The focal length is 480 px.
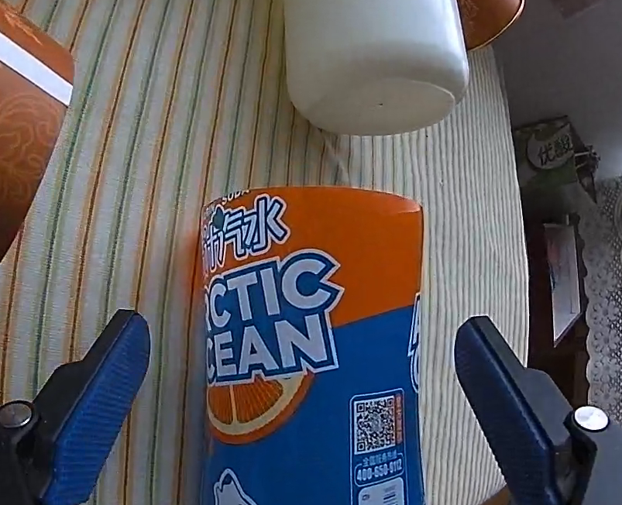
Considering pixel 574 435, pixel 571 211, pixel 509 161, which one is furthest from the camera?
pixel 571 211

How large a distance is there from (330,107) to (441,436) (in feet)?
0.643

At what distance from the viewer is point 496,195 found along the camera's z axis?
0.359 meters

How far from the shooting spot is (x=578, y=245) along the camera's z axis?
3.351 feet

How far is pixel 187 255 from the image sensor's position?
0.478 ft

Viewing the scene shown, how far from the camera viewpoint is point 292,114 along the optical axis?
18.8cm

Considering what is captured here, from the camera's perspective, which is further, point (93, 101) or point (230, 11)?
point (230, 11)

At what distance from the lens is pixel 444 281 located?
271mm

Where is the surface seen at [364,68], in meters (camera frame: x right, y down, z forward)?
(0.018, -0.060, 0.148)

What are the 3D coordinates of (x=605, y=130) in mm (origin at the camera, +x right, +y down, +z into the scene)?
(547, -208, 738)

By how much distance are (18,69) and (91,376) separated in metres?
0.059

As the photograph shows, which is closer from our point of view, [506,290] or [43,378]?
[43,378]

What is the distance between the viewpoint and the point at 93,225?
0.123m

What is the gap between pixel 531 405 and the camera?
0.262ft

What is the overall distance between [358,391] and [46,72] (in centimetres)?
9.3

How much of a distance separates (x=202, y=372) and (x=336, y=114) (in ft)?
0.354

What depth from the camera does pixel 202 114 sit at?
15.4 cm

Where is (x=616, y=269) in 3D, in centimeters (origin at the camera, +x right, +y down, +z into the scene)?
(71.7, 6.1, 95.8)

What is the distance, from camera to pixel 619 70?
0.540m

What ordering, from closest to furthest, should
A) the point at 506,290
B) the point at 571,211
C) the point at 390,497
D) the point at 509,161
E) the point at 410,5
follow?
the point at 390,497, the point at 410,5, the point at 506,290, the point at 509,161, the point at 571,211

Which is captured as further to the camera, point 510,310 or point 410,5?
point 510,310

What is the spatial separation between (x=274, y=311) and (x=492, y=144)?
1.038ft

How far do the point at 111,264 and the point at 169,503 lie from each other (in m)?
0.076
